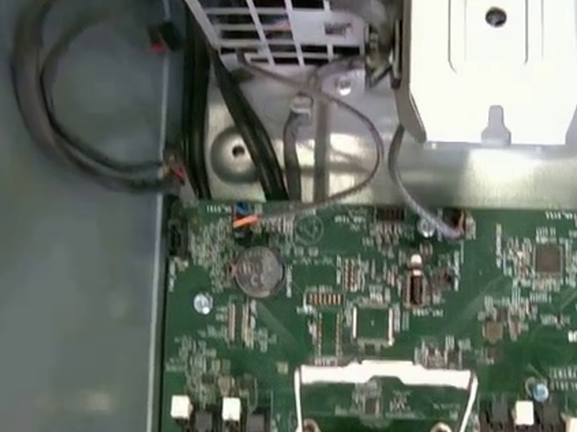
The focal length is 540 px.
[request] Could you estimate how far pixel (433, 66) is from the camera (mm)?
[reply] around 149 mm
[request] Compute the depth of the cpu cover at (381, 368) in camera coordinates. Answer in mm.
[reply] around 222 mm
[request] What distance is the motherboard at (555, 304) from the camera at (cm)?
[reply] around 21.8 cm
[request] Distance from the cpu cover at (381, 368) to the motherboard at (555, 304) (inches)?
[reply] around 3.1 in
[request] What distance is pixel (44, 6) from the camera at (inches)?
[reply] around 5.3 in
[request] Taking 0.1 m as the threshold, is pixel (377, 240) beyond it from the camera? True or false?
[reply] true
